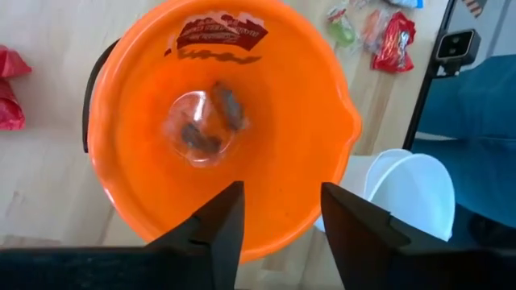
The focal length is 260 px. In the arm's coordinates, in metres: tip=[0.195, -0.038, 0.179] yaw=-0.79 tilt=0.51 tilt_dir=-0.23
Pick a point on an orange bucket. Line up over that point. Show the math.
Orange bucket: at (243, 43)
Going straight down, the gripper lands at: (196, 152)
Offset right in the picture ≈ 0.022 m
Offset up in the picture ≈ 0.091 m
Picture right, in the arm's axes = (cos(yaw), sin(yaw)) = (cos(-0.79), sin(-0.79)) = (0.704, -0.710)
Picture up, in the arm's axes = (-sin(yaw), cos(yaw)) = (0.710, 0.704)
Move = offset right * picture right + offset up * picture up = 0.022 * (0.704, -0.710) + 0.091 * (0.710, 0.704) = (0.080, 0.048) m
Target = tip + move = (0.195, -0.038) + (0.080, 0.048) = (0.275, 0.010) m
Length of the move = sqrt(0.080^2 + 0.048^2) = 0.093 m
Lined up before the move (within 0.02 m)? 0.093 >= 0.02, so no
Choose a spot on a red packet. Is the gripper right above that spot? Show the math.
Red packet: at (11, 113)
Going straight down, the gripper lands at: (196, 152)
Offset right in the picture ≈ -0.142 m
Offset up in the picture ≈ 0.038 m
Picture right, in the arm's axes = (cos(yaw), sin(yaw)) = (cos(-0.79), sin(-0.79)) = (0.704, -0.710)
Picture up, in the arm's axes = (-sin(yaw), cos(yaw)) = (0.710, 0.704)
Move = offset right * picture right + offset up * picture up = -0.142 * (0.704, -0.710) + 0.038 * (0.710, 0.704) = (-0.073, 0.128) m
Target = tip + move = (0.195, -0.038) + (-0.073, 0.128) = (0.122, 0.090) m
Length of the move = sqrt((-0.073)^2 + 0.128^2) = 0.147 m
Lined up (within 0.02 m)? 0.147 >= 0.02, so no
